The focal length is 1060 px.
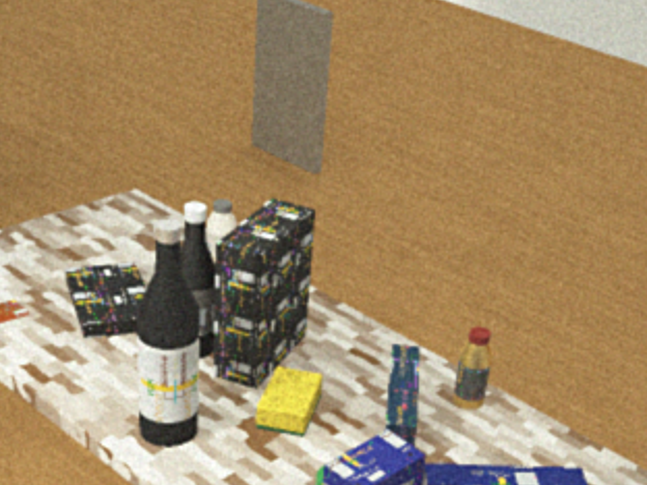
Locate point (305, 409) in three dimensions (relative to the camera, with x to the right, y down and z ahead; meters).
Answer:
(-0.024, 0.223, 1.401)

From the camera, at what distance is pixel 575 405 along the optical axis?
9.306 ft

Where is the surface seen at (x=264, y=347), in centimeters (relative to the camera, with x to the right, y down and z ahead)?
(-8.3, 14.7, 148.5)

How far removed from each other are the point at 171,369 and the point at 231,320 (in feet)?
0.557

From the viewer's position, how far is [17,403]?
2.677 metres

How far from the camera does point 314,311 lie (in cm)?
170.2

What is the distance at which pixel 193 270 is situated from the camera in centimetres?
149.1

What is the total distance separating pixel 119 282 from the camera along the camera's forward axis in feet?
5.530

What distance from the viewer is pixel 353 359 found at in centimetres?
158.5

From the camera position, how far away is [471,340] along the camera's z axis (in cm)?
145.3

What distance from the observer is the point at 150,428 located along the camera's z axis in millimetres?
1362

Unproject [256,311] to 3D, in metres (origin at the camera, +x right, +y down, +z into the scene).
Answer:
(-0.091, 0.095, 1.442)

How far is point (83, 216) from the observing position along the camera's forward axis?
1.940 meters
